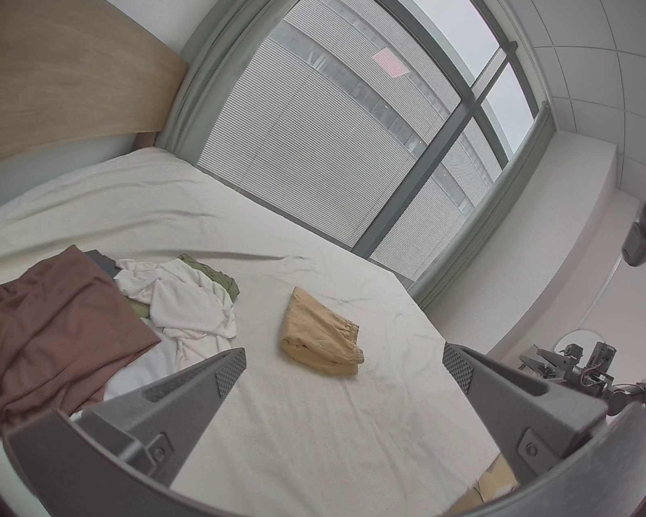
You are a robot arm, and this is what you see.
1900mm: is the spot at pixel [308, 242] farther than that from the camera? no
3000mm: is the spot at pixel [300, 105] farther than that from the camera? no
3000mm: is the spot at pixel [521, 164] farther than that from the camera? no
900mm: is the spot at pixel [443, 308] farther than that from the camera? yes
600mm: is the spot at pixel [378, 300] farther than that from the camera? yes
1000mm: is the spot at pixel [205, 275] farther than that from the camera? no
